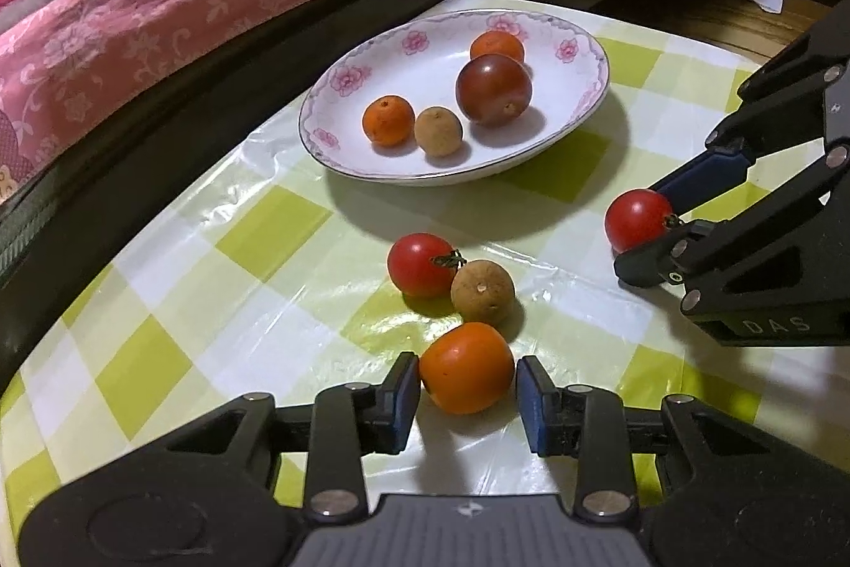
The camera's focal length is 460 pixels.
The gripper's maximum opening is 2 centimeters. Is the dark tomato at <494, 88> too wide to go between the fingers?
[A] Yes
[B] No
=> A
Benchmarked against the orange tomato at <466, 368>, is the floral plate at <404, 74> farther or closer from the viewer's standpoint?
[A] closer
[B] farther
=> B
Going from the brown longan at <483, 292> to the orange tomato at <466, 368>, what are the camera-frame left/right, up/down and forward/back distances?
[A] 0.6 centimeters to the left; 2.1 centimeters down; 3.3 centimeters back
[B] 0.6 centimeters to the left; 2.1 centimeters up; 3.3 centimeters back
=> A
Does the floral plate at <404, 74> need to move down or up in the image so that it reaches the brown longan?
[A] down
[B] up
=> A
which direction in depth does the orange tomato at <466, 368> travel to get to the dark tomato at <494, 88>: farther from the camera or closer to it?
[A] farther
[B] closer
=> A
